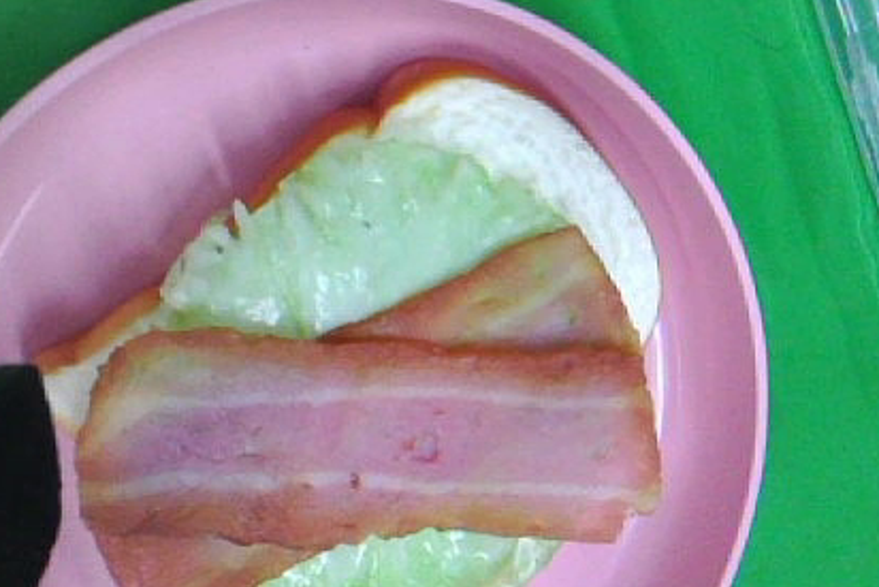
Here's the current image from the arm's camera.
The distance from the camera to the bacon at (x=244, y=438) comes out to 0.228 metres.
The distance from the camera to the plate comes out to 0.233 metres.
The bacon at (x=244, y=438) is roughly 0.044 metres across.
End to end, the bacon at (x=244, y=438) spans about 0.133 metres.
